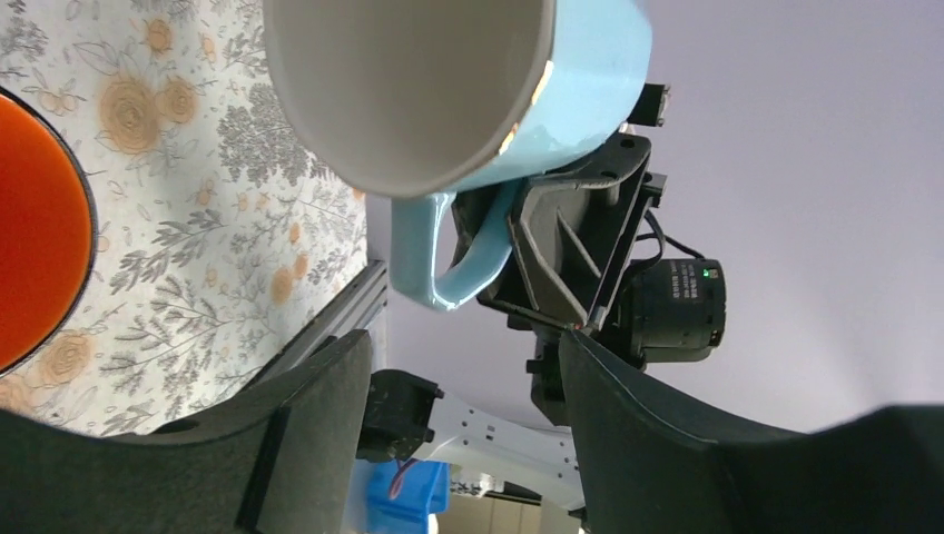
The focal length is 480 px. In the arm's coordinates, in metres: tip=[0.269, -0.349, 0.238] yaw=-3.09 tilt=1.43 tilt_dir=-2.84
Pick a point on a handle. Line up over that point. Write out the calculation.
Handle: at (443, 292)
Spot straight below the gripper: (75, 291)
Error right in the picture ≈ -0.002 m
Error up in the picture ≈ 0.016 m
Picture right, in the arm's axes = (cos(yaw), sin(yaw)) = (cos(-3.09), sin(-3.09)) = (-0.999, -0.052)
Picture up, in the arm's axes = (-sin(yaw), cos(yaw)) = (0.052, -0.999)
Move = error right × picture right + error up × picture up = -0.002 × (-0.999, -0.052) + 0.016 × (0.052, -0.999) = (0.003, -0.016) m
Goal = tip + move = (0.269, -0.349) + (0.003, -0.016) = (0.272, -0.365) m
Length of the move = √(0.003² + (-0.016)²) = 0.016 m
Lined up already (within 0.02 m)? 0.016 < 0.02, so yes
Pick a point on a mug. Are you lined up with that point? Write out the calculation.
Mug: at (446, 97)
Spot straight below the gripper: (75, 291)
Error right in the picture ≈ 0.011 m
Error up in the picture ≈ 0.067 m
Picture right, in the arm's axes = (cos(yaw), sin(yaw)) = (cos(-3.09), sin(-3.09)) = (-0.999, -0.052)
Picture up, in the arm's axes = (-sin(yaw), cos(yaw)) = (0.052, -0.999)
Move = error right × picture right + error up × picture up = 0.011 × (-0.999, -0.052) + 0.067 × (0.052, -0.999) = (-0.008, -0.068) m
Goal = tip + move = (0.269, -0.349) + (-0.008, -0.068) = (0.261, -0.417) m
Length of the move = √((-0.008)² + (-0.068)²) = 0.068 m
Lined up (within 0.02 m)? 0.068 ≥ 0.02, so no
